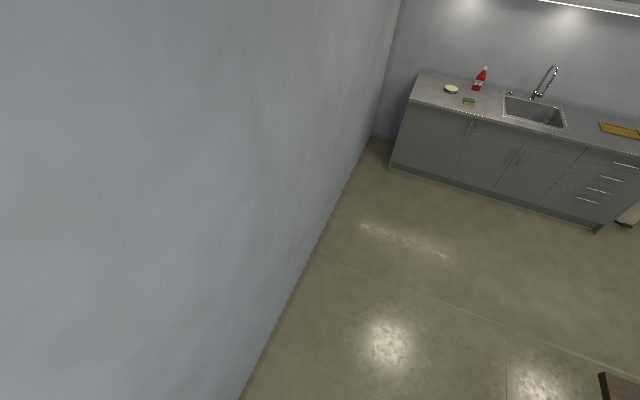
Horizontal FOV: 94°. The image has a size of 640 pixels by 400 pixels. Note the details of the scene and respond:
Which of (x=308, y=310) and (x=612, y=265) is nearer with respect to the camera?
(x=308, y=310)

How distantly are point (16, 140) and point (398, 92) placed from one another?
11.029 ft

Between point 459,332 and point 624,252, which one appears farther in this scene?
point 624,252

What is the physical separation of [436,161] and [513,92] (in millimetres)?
940

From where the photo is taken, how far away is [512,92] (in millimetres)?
2851

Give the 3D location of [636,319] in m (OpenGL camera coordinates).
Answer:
(2.501, -0.944, -2.364)

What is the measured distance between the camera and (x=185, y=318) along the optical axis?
3.020 ft

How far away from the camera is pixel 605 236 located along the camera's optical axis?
2920mm

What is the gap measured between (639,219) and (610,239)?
1.249 ft

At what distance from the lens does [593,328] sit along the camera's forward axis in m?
2.292

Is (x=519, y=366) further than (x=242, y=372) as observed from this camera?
Yes

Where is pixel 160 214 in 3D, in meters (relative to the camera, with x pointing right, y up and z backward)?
(-0.356, -0.032, -0.668)

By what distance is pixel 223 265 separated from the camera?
1.049 metres

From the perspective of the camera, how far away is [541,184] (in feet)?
9.119

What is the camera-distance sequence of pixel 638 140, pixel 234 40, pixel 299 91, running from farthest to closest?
1. pixel 638 140
2. pixel 299 91
3. pixel 234 40

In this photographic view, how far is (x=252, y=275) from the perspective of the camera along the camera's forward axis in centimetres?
136.3

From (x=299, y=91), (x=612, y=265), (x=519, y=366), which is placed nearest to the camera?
(x=299, y=91)

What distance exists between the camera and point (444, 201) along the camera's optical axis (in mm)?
3097

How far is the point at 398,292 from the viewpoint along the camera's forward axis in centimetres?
238.6

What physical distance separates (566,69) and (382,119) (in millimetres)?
1717

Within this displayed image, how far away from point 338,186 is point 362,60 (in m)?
1.118

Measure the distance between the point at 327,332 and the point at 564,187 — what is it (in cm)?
248.0

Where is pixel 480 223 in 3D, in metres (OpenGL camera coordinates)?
(1.571, -0.230, -2.928)
